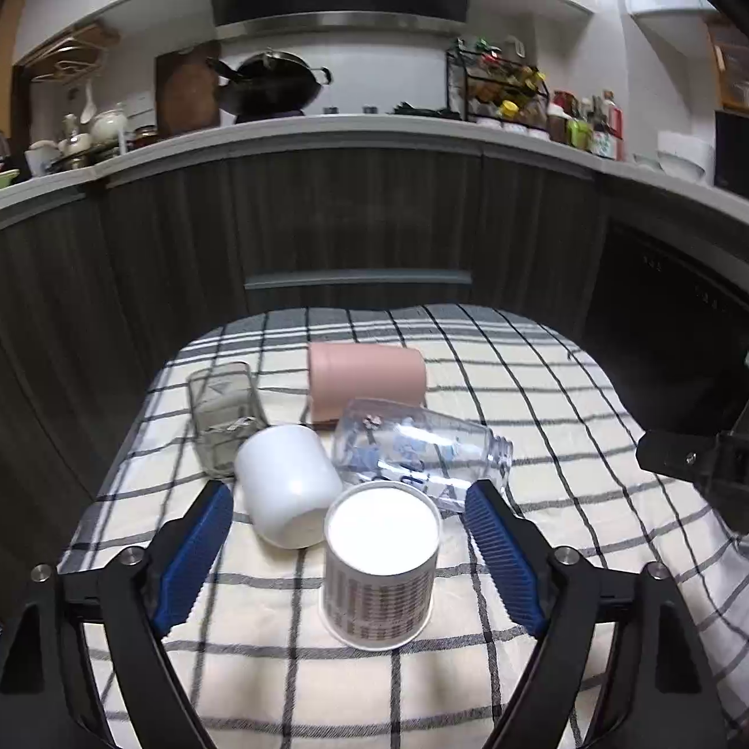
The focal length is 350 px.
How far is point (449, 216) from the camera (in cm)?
76.4
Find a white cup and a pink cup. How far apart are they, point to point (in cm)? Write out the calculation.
White cup: pixel (290, 484), depth ≈ 20.6 cm
Pink cup: pixel (367, 378), depth ≈ 30.5 cm
Offset in the image plane ≈ 8.5 cm
Depth offset = 30.5 - 20.6 = 9.9 cm
Total distance = sqrt(offset in the image plane^2 + depth offset^2) = sqrt(8.5^2 + 9.9^2) = 13.0 cm
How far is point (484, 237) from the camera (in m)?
0.793
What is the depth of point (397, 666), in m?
0.160
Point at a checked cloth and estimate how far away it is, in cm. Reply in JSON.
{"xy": [555, 404], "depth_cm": 35.0}
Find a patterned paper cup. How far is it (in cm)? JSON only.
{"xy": [380, 568], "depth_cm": 12.8}
